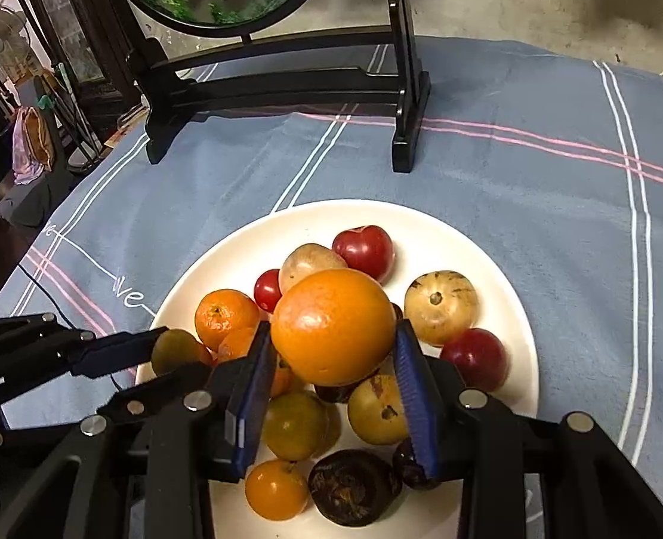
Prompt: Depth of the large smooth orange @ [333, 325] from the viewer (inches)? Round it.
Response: 4

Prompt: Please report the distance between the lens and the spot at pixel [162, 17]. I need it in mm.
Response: 317

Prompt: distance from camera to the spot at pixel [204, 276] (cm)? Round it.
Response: 27

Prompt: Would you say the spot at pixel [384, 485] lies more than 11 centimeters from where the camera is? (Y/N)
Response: Y

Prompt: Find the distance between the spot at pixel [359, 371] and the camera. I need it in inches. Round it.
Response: 4

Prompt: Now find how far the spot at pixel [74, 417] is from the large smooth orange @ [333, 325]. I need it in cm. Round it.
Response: 30

